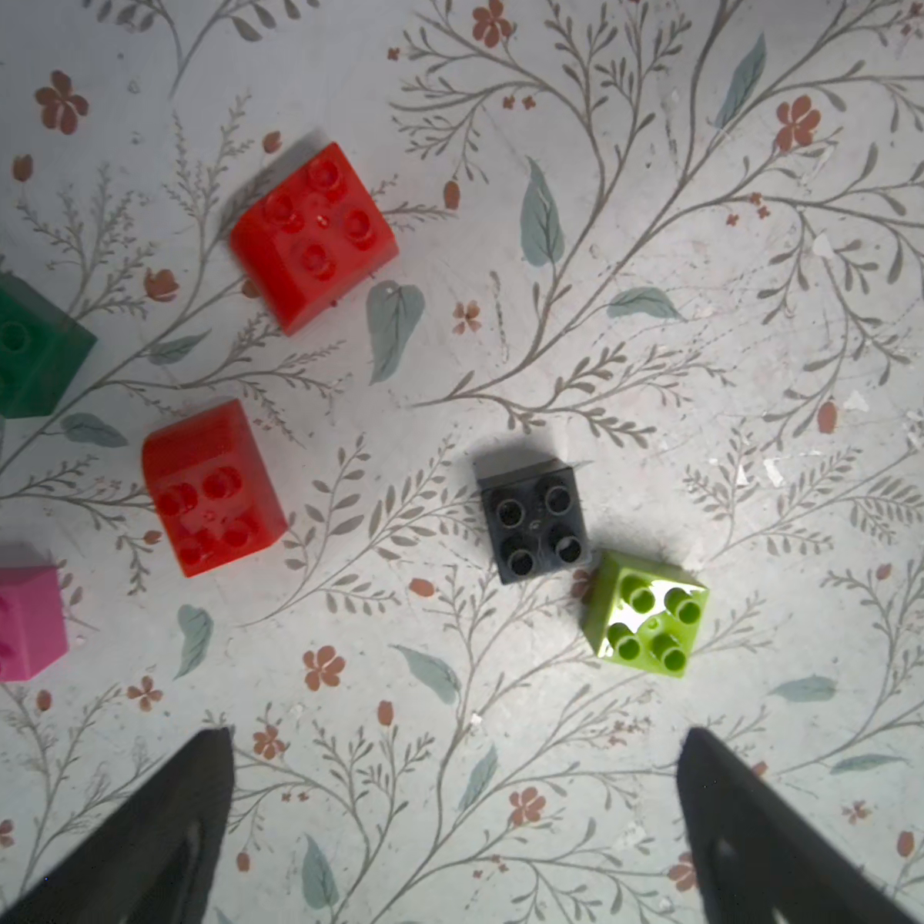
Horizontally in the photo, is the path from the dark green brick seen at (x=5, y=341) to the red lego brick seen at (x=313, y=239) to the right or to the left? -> Right
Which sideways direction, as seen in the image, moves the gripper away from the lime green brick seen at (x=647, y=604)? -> Left
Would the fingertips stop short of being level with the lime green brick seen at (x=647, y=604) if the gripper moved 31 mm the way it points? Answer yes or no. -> Yes
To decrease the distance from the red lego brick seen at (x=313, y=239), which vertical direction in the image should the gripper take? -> Up
